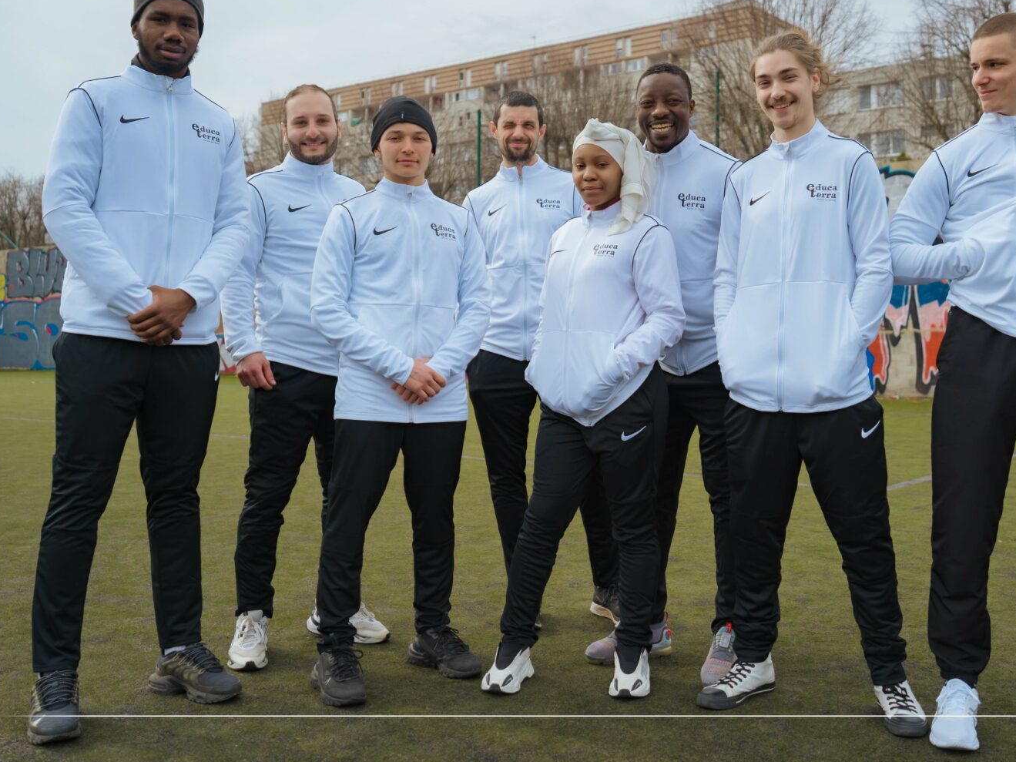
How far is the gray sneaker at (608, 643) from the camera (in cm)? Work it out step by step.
Opposite edges: (587, 659), (671, 632)
Actual span across the view ≈ 34.3 cm
Span in pixels = √((671 - 587)² + (659 - 632)²) = 88 px
Focal length ≈ 990 px
Depth = focal length · actual span / span in pixels = 990 · 34.3 / 88 = 385.9 cm
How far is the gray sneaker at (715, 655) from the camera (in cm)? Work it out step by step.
Opposite edges: (731, 623), (708, 686)
Actual span across the view ≈ 23.7 cm
Span in pixels = √((731 - 708)² + (686 - 623)²) = 67 px
Depth = focal length · actual span / span in pixels = 990 · 23.7 / 67 = 350.2 cm
